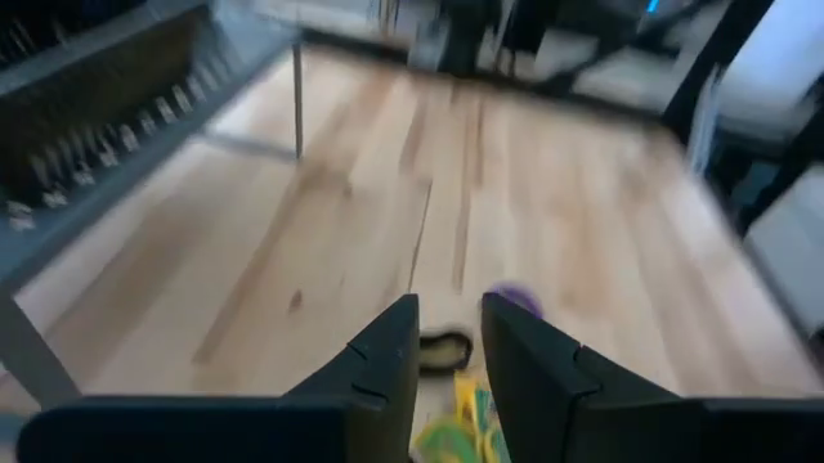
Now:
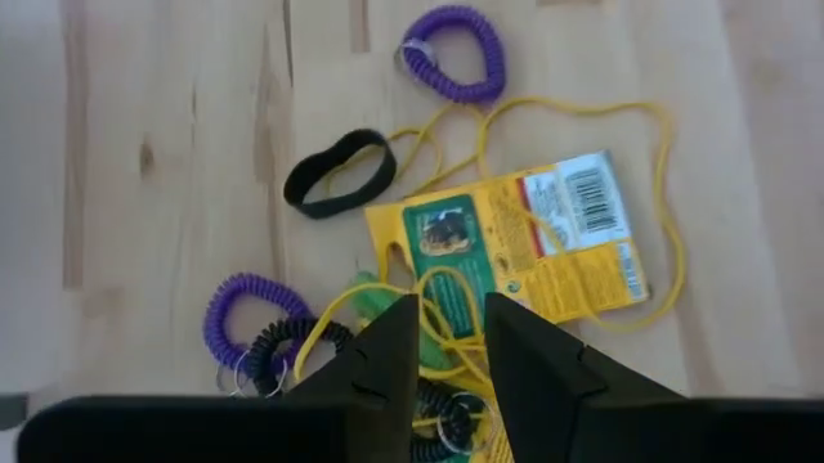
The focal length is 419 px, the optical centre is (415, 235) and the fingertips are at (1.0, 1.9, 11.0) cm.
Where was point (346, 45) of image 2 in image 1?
[449, 278]
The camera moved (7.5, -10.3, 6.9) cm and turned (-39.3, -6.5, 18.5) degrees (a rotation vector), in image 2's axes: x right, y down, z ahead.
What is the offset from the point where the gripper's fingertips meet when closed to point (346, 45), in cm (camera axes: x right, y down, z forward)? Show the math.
Same point in image 1: (449, 278)
Lens distortion: small
With the camera's turn undone = (449, 278) rotated by (39.3, 6.5, -18.5) degrees = (470, -65)
Shift in x = 470 − 346 = 124 px
Pixels from centre = 470 − 415 = 55 px
Depth = (focal length × move right − pixels from centre × move ahead) / shift = (419 × 7.5 − 55 × 6.9) / 124 = (3142.5 − 379.5) / 124 = 2763 / 124 = 22.3 cm
Right of the camera = (x − centre x) × depth / focal length = (346 − 415) × 22.3 / 419 = -3.7 cm
Down from the camera = (y − centre y) × depth / focal length = (45 − 235) × 22.3 / 419 = -10.1 cm
Offset = (right, down, depth) − fingertips = (-3.7, -10.1, 22.3) − (1.0, 1.9, 11.0) = (-4.7, -12.0, 11.3) cm
Would closing now pinch that exact spot? no
